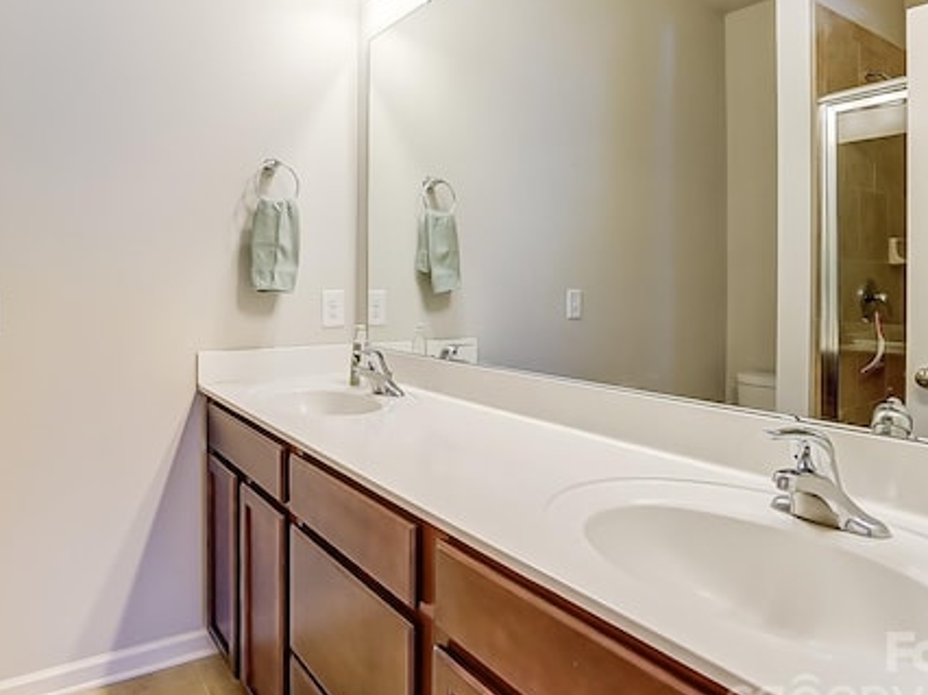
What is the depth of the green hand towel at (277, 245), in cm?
209.4
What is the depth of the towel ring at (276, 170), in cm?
215.4
